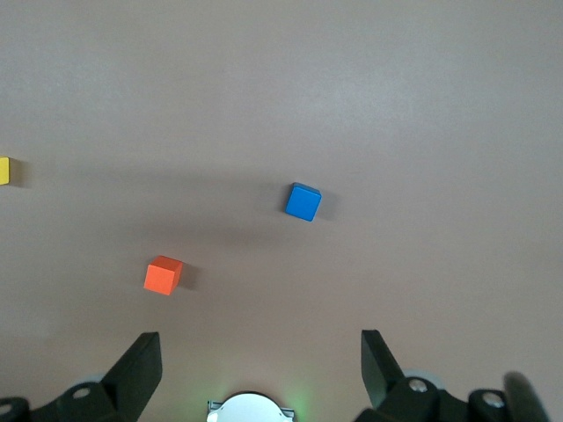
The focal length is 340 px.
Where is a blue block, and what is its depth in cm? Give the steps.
Location: (303, 201)
Endpoints: (297, 217), (309, 187)
Size in pixels = sqrt((309 - 297)**2 + (217 - 187)**2) = 32 px
Actual size ~ 5.5 cm
Depth = focal length * actual size / size in pixels = 340 * 5.5 / 32 = 58.4 cm
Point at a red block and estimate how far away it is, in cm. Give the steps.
Location: (164, 270)
Endpoints: (158, 292), (168, 258)
Size in pixels = sqrt((168 - 158)**2 + (292 - 258)**2) = 35 px
Actual size ~ 6.6 cm
Depth = focal length * actual size / size in pixels = 340 * 6.6 / 35 = 64.1 cm
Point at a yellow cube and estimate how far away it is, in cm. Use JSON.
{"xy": [4, 162], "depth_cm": 61.5}
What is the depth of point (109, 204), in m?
0.639
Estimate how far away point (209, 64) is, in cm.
57.6
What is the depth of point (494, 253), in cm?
63.4
